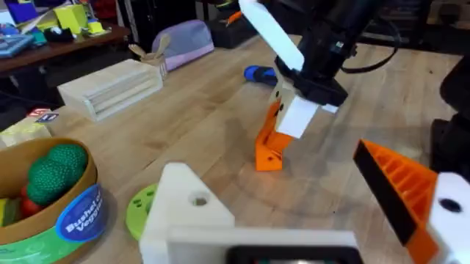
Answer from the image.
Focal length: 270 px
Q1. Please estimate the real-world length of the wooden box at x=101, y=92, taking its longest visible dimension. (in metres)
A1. 0.204 m.

